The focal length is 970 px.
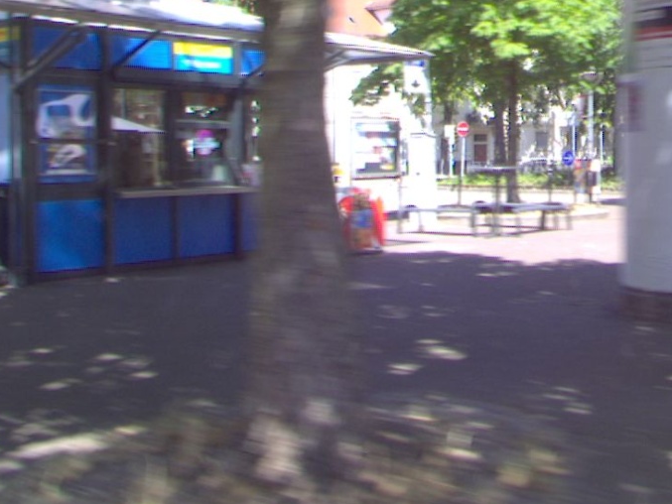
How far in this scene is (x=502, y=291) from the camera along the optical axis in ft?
32.0

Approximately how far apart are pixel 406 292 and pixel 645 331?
314 cm

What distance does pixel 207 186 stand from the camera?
12508 mm

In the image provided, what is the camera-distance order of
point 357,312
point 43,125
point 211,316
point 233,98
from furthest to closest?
point 233,98
point 43,125
point 211,316
point 357,312

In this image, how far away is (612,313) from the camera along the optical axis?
26.9 ft

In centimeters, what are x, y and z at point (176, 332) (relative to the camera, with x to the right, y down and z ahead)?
(-118, 59, 811)

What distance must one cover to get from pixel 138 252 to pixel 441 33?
973cm

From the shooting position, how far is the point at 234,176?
12.7 meters

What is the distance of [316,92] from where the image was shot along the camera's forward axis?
162 inches

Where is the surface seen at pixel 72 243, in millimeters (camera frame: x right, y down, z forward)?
(-2731, -117, 11339)

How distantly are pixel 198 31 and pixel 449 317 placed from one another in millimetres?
4338

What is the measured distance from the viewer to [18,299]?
10309 millimetres

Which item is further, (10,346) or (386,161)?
(386,161)

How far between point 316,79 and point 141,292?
6.51 m

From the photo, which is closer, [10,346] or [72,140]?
[10,346]

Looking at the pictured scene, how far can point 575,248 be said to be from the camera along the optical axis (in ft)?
43.2

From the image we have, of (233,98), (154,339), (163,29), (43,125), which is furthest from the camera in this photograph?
(233,98)

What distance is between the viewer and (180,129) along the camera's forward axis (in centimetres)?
1209

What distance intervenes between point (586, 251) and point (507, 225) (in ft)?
19.6

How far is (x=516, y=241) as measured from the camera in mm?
14947

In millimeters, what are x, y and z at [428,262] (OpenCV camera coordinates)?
(1157, 125, 12186)

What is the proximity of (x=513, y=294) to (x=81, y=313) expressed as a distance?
3.92m

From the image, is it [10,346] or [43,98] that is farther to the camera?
[43,98]
